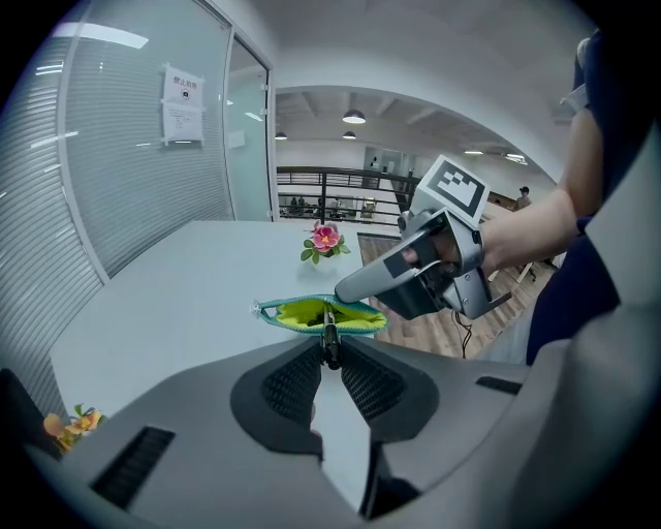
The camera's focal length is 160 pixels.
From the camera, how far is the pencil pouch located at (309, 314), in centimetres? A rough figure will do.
Its depth is about 17 cm.
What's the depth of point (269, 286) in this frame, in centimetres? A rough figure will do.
Around 39 cm.
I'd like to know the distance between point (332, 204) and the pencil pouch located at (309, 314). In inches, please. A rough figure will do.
Roughly 113 in.
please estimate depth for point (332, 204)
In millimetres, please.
Estimated at 2806 mm.
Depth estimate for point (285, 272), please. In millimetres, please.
Looks like 443 mm.
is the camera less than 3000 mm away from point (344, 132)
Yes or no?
No.
